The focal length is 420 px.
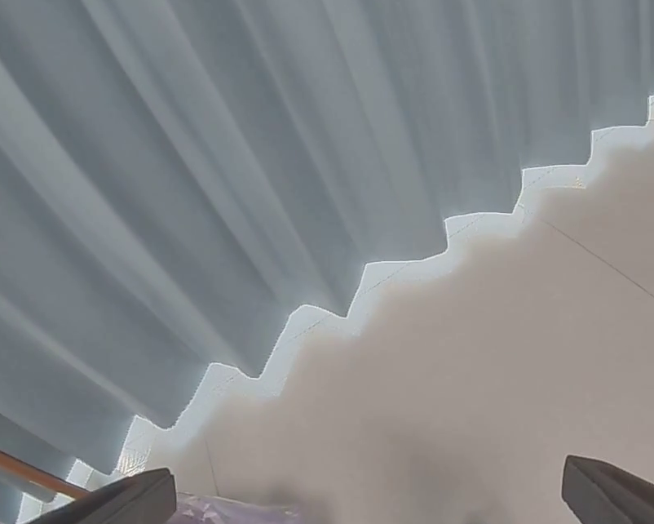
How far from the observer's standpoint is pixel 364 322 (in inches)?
31.83

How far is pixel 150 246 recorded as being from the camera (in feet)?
1.983

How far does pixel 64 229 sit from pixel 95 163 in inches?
5.49

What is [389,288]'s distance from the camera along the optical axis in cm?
83.7

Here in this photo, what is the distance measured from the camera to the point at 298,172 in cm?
64.3

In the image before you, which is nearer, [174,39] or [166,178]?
[174,39]

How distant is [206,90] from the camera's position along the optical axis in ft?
1.748

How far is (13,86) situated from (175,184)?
0.861 ft

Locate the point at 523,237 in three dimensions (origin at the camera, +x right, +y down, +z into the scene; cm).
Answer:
(38.1, -4.8, 76.5)

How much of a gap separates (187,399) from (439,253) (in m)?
0.586

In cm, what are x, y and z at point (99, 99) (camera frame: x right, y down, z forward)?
(-29.6, -20.8, 49.7)

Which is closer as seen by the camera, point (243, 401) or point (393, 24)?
point (393, 24)

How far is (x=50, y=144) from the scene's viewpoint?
0.485 meters

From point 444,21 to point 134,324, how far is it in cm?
70.1

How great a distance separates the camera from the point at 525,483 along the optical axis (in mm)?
487

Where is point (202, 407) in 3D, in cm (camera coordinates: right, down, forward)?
(-25.5, 29.2, 81.9)

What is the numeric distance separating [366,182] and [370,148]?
67 millimetres

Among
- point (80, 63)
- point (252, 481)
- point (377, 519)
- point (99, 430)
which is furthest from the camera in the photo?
point (99, 430)

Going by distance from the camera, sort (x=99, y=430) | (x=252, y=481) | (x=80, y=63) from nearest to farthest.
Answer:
(x=80, y=63), (x=252, y=481), (x=99, y=430)

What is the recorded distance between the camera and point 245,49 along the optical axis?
51.8 centimetres

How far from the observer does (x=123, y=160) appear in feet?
1.786

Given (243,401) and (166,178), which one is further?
(243,401)

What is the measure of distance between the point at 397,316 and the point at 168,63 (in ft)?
1.858
